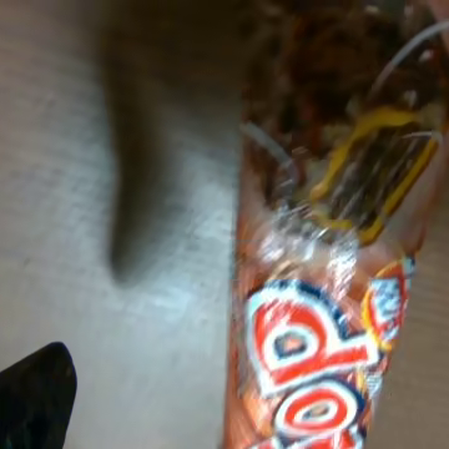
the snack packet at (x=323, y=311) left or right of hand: Right
